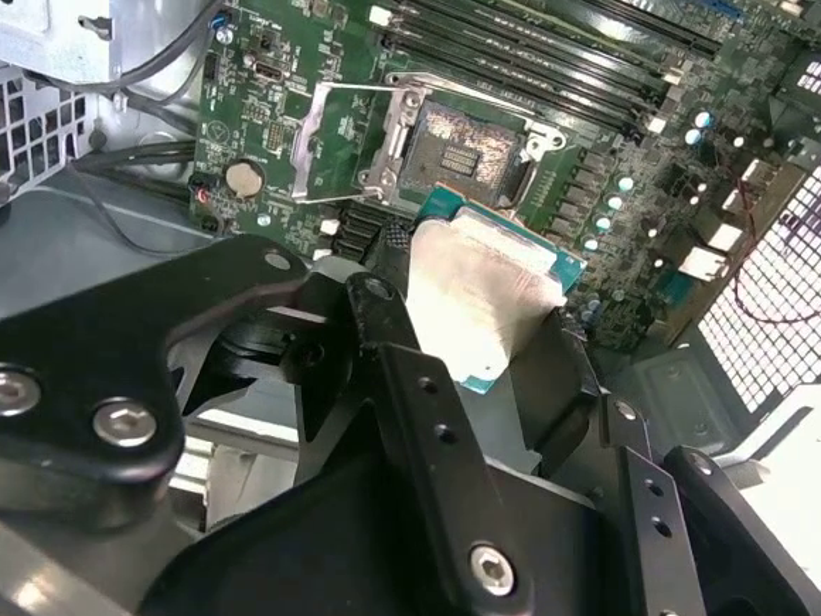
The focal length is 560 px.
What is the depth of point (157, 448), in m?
0.061
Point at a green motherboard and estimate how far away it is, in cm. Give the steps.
Position in the image: (602, 116)
Edges: (225, 34), (762, 195)
Size in the image = sqrt((762 - 225)^2 + (195 - 34)^2) = 561 px
Real size ≈ 29.7 cm
Distance from the camera = focal length * real size / size in the image = 560 * 29.7 / 561 = 29.6 cm
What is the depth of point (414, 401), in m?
0.081
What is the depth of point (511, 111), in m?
0.299
